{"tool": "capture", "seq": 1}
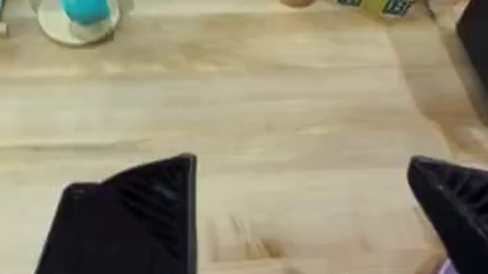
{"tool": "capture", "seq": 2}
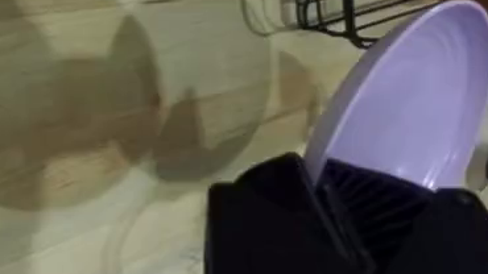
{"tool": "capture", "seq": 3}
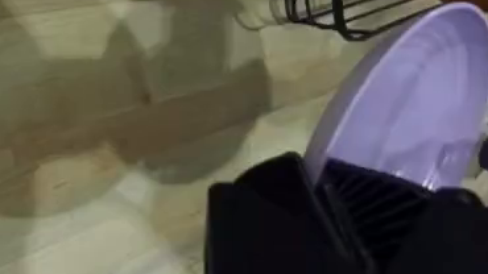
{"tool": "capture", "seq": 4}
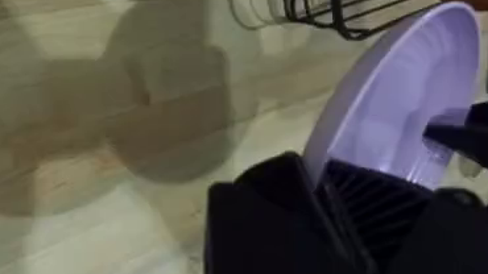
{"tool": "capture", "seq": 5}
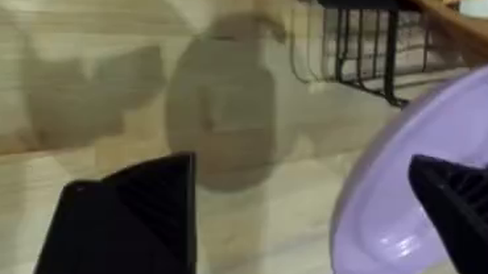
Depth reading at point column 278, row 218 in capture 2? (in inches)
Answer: 6.0 inches
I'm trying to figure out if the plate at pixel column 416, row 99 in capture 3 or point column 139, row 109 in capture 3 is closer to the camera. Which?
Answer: the plate at pixel column 416, row 99 in capture 3
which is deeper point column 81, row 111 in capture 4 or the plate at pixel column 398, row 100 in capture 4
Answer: point column 81, row 111 in capture 4
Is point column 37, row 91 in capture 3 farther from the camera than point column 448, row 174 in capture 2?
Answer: yes
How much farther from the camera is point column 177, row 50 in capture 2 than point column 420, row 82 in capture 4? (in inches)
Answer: 7.5 inches
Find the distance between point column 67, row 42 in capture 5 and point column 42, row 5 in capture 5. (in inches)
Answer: 1.3 inches
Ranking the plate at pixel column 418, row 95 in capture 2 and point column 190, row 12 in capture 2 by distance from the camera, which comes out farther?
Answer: point column 190, row 12 in capture 2
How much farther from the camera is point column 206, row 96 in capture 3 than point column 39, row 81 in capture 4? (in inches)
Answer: 4.3 inches
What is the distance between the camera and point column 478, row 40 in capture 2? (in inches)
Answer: 9.1 inches
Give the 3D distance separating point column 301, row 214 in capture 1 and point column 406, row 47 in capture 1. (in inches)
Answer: 11.0 inches
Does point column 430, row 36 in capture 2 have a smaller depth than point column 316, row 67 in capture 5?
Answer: yes
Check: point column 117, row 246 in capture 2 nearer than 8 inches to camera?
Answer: no
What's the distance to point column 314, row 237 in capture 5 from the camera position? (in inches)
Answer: 24.6 inches
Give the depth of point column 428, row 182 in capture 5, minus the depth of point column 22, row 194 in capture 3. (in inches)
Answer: -7.2 inches
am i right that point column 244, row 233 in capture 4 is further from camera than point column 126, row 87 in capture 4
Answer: no
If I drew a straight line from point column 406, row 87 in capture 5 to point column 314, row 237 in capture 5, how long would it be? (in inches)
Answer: 9.6 inches
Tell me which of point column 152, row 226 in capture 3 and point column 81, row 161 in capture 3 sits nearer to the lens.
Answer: point column 81, row 161 in capture 3
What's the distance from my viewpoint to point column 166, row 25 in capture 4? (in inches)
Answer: 16.5 inches
